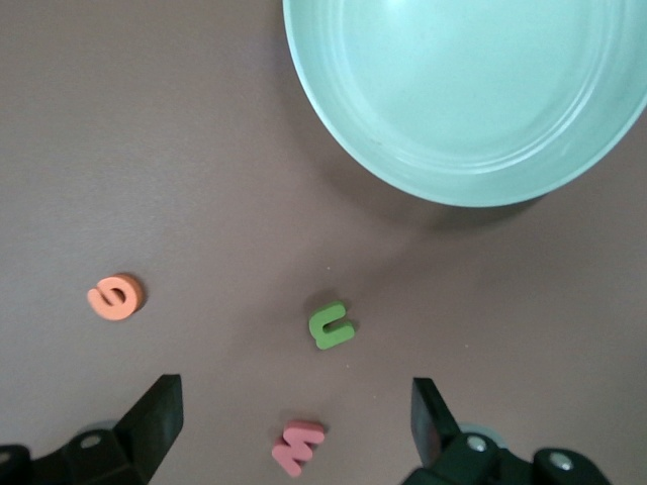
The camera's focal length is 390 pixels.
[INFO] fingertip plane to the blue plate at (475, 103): 6.7 centimetres
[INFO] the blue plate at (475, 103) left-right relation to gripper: right
